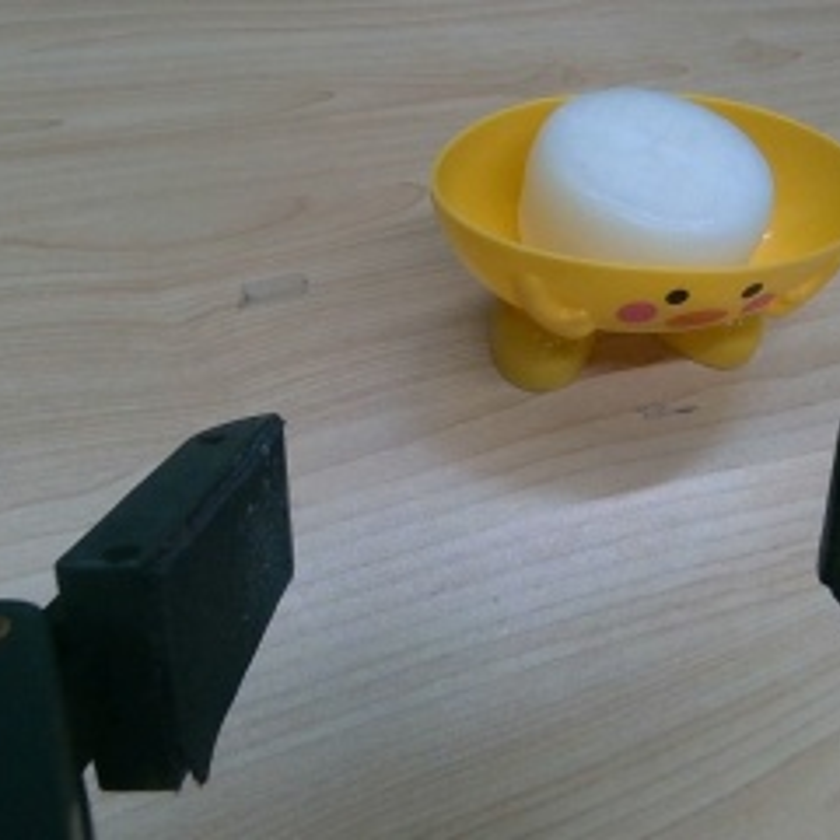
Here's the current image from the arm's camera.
How far back from the lens is the footed yellow plastic bowl at [572, 285]? I need it in centimeters. Answer in a sentence. It's roughly 18.5cm from the lens.
Distance, the footed yellow plastic bowl at [572, 285] to the white puck at [645, 173]? I need it in centimeters. Answer in a sentence. The distance is about 3.5cm.
open gripper how much for the white puck at [645, 173]? I need it in centimeters. Answer in a sentence. I'd estimate 6.3cm.
